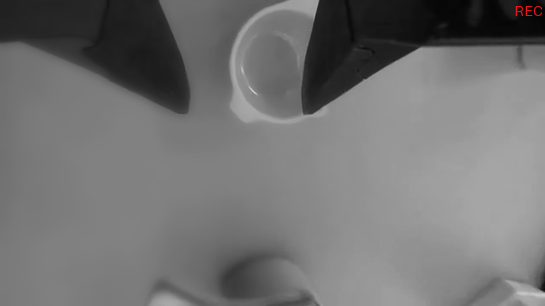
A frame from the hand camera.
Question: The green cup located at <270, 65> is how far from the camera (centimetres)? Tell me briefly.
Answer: 18.4 centimetres.

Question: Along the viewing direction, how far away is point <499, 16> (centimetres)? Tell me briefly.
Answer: About 3.6 centimetres.

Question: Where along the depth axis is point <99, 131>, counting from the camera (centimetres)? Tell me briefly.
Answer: 17.4 centimetres.

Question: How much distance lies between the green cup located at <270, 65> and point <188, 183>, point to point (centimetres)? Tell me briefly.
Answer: ~10.2 centimetres

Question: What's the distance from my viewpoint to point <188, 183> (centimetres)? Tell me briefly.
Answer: Around 20.2 centimetres.

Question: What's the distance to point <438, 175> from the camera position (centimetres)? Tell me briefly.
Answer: 27.0 centimetres, roughly.

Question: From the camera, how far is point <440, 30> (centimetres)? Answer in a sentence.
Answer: That's 3.5 centimetres.

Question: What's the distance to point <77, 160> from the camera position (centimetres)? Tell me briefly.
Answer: Approximately 17.7 centimetres.

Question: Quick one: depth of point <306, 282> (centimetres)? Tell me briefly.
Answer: 22.5 centimetres, roughly.

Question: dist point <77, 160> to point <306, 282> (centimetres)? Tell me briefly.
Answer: 19.2 centimetres

